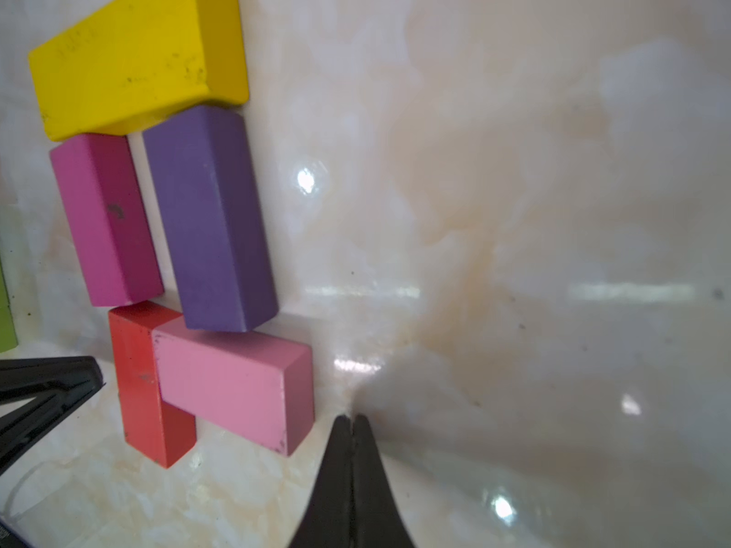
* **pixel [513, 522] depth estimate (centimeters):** 8.8
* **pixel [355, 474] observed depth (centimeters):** 7.2
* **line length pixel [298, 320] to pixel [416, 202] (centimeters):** 5.3
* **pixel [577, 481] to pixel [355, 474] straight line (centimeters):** 5.5
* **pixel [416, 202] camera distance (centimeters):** 8.0
